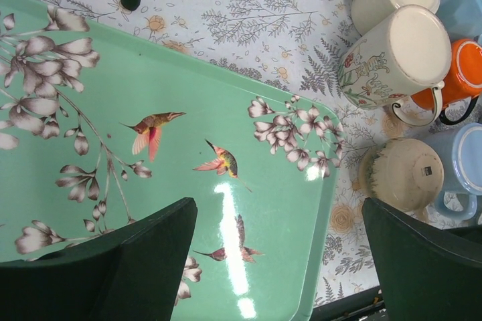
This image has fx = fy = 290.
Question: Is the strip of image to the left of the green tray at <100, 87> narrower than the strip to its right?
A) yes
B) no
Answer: A) yes

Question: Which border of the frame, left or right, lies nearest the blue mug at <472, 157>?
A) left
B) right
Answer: B) right

